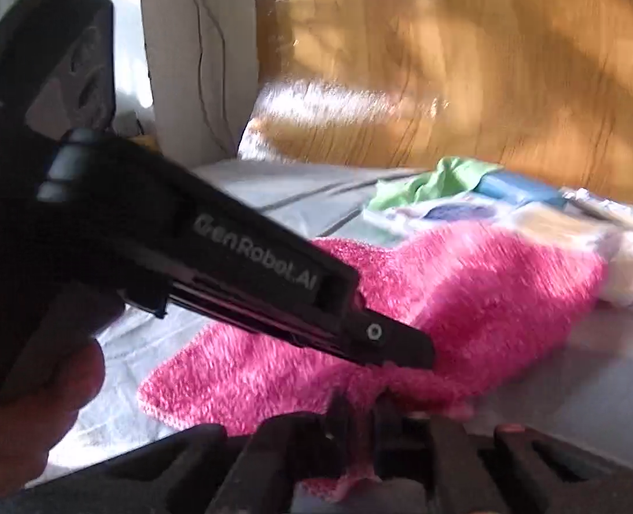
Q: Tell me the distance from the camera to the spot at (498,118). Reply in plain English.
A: Measured from the camera, the spot at (498,118) is 51.7 cm away.
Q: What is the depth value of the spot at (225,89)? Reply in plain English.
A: From where the picture was taken, the spot at (225,89) is about 80.3 cm away.
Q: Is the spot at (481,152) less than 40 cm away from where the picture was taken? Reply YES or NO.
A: NO
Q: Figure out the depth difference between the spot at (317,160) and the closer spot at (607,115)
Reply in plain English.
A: Behind the spot at (607,115), at a greater camera distance, sits the spot at (317,160), by 23.1 cm.
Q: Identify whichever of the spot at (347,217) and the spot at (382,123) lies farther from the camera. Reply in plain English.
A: Given the spot at (347,217) and the spot at (382,123), the farther one from the lens is the spot at (382,123).
